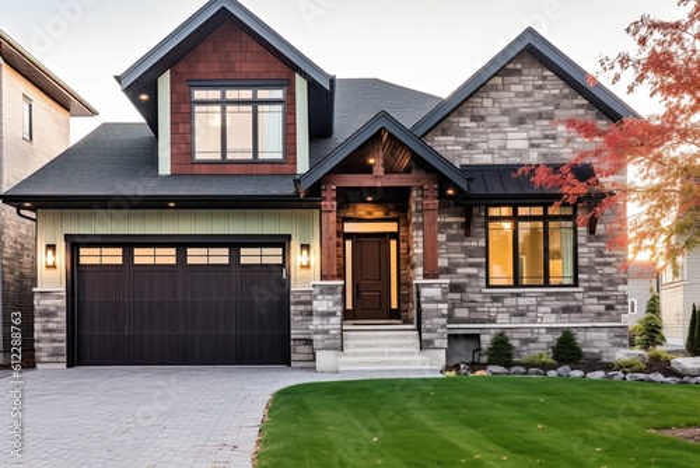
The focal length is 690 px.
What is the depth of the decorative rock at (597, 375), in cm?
1172.7
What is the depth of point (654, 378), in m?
11.344
